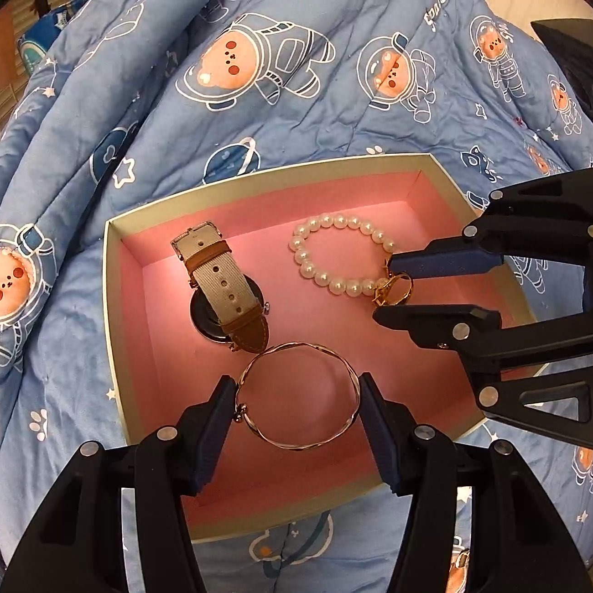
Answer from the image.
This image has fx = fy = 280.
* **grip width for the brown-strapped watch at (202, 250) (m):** 0.016
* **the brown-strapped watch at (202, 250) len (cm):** 5.8
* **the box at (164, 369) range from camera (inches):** 5.3
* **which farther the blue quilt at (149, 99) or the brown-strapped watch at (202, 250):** blue quilt
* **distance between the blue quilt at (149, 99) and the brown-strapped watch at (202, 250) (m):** 0.148
